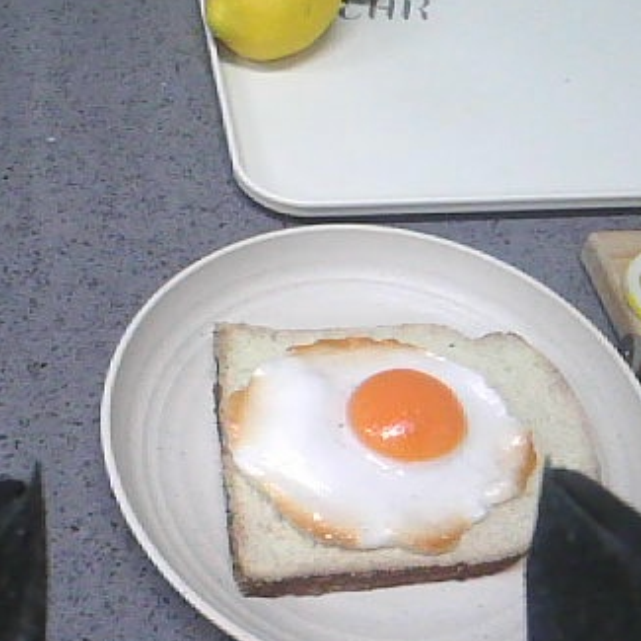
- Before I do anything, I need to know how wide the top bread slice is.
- 134 mm
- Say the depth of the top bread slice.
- 306 mm
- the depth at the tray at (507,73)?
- 553 mm
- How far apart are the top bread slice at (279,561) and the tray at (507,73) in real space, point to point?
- 352 mm
